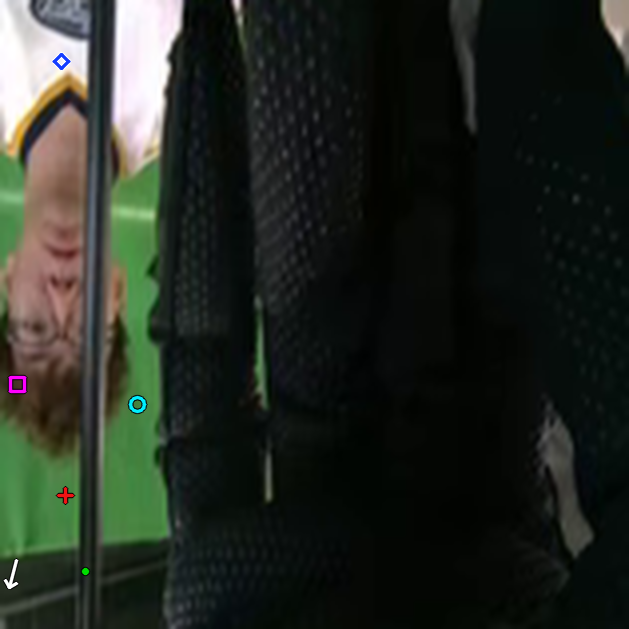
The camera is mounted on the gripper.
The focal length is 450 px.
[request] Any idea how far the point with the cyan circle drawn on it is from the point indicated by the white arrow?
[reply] 154.5 cm
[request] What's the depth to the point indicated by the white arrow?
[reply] 239.6 cm
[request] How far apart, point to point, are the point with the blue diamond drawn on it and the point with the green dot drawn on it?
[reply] 46.9 cm
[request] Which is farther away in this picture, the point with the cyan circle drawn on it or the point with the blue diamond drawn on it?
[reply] the point with the cyan circle drawn on it
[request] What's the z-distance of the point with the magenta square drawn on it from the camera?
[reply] 76.3 cm
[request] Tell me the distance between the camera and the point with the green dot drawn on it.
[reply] 45.8 cm
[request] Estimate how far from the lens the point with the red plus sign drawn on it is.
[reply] 134.3 cm
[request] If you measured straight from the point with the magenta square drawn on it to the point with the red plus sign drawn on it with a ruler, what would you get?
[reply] 66.2 cm
